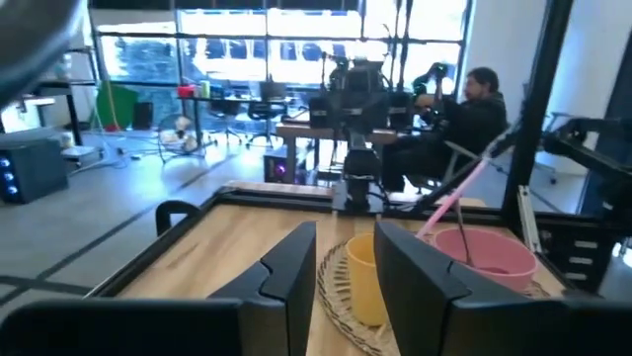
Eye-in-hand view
Between the cup near (364, 282) and the bowl near (486, 251), how far is it? Tell me briefly.
Answer:
Close to 0.28 m.
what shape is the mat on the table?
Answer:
It looks round.
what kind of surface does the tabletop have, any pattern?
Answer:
It's light brown with a wood-grain look.
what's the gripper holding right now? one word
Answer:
Nothing
Give me the range from the camera to the bowl near (486, 251). Tell me briefly.
Answer:
Estimated at 0.56 m.
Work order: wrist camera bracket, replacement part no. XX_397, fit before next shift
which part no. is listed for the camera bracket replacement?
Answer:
The replacement part number is XX_397.
